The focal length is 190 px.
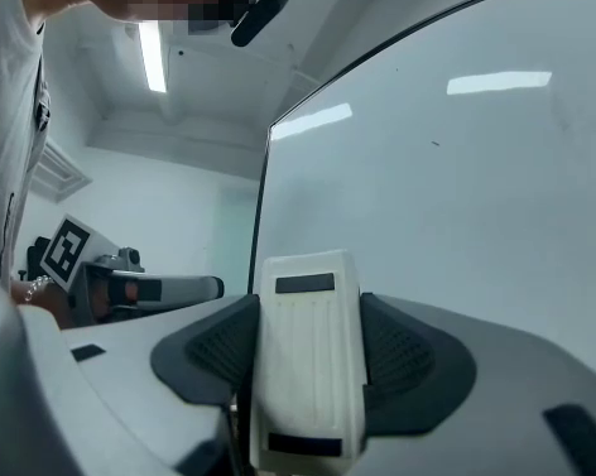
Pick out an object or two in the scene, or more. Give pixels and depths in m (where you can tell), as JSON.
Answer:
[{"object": "eraser", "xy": [308, 362], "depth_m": 0.083}, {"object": "whiteboard", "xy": [506, 184]}]

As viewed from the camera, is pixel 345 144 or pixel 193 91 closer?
pixel 345 144

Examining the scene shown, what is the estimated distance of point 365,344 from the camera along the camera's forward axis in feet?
0.28

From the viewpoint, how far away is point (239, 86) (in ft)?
6.20

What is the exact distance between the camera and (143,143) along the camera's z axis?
2.06 m

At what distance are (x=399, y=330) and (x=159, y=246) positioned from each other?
2609mm

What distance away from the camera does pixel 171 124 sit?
7.321 feet

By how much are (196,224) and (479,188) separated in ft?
8.46

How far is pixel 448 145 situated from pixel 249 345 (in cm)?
26.8

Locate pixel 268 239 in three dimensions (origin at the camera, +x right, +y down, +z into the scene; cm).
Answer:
(-6.8, 0.4, 43.7)

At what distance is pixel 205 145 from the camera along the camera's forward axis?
2420mm

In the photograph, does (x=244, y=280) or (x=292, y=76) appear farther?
(x=244, y=280)

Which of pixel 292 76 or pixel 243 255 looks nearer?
pixel 292 76

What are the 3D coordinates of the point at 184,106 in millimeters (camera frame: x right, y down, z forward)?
(-1680, -1827, 2145)

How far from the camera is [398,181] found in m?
0.22

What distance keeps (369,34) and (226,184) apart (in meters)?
2.39

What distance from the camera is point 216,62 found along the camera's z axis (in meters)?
1.53

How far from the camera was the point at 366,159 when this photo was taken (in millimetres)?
262
